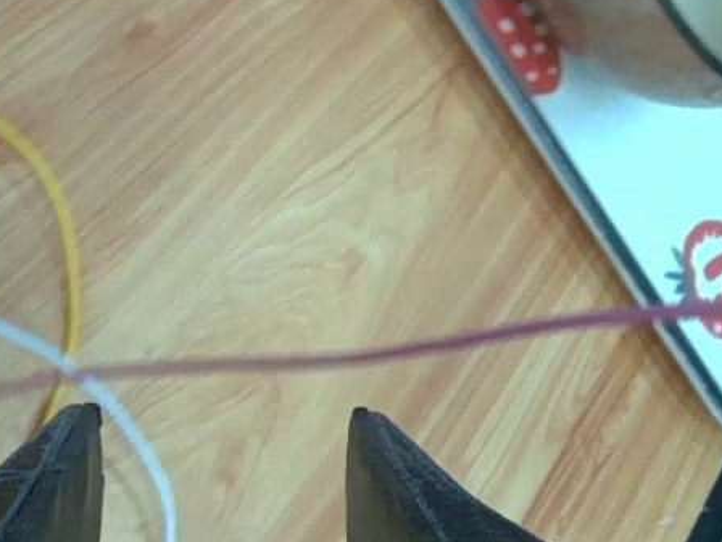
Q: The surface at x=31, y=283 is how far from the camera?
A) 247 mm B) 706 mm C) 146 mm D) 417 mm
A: A
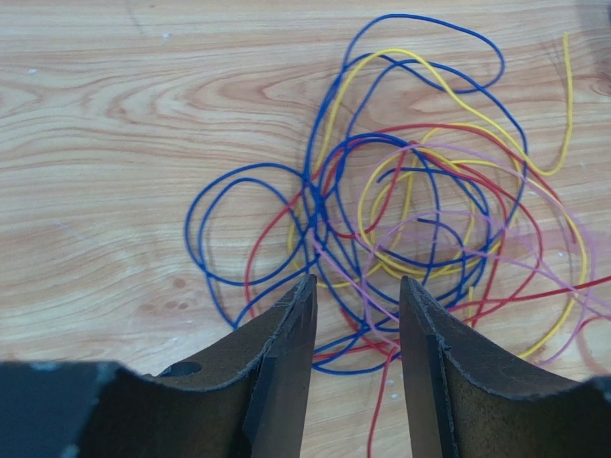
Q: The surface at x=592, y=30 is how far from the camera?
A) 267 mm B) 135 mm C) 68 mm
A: A
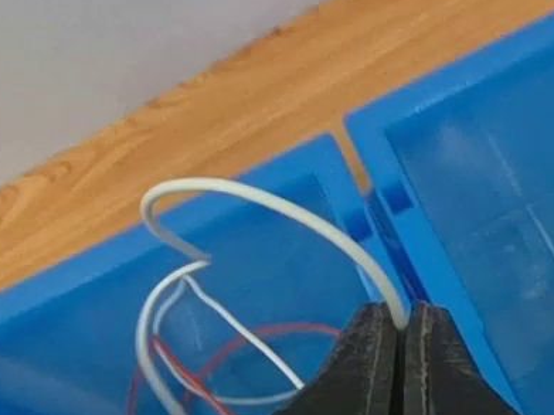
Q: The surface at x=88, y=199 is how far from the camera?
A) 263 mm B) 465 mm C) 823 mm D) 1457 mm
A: B
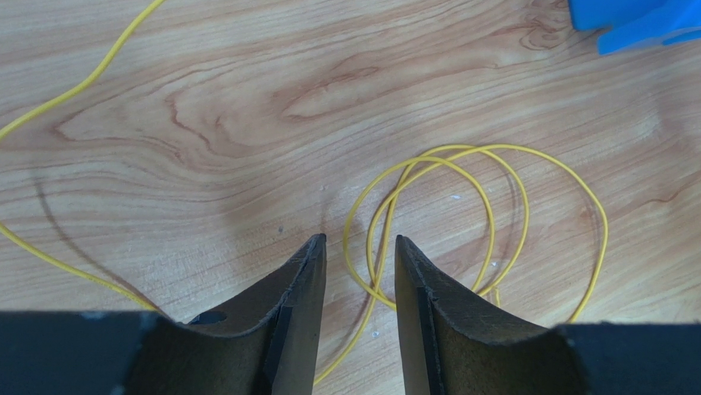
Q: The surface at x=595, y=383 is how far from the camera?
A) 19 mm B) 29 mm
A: B
